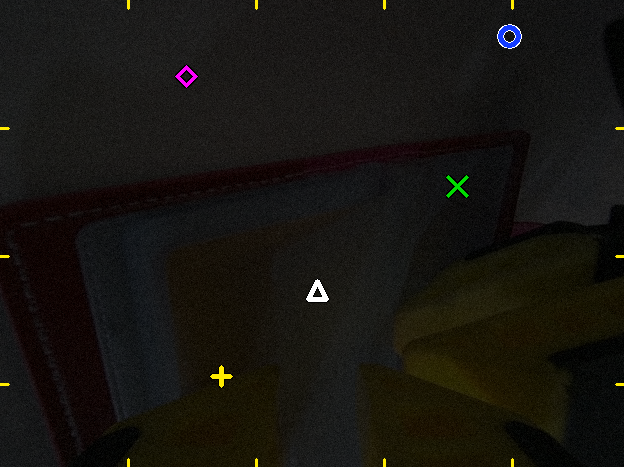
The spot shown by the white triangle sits 10.6 centimeters from the camera.
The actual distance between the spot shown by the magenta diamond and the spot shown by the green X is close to 9.4 centimeters.
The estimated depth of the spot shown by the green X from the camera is 13.2 centimeters.
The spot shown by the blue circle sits 12.6 centimeters from the camera.
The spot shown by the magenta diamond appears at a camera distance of 7.2 centimeters.
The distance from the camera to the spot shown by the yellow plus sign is 9.5 centimeters.
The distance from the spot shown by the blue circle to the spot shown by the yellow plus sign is 13.2 centimeters.
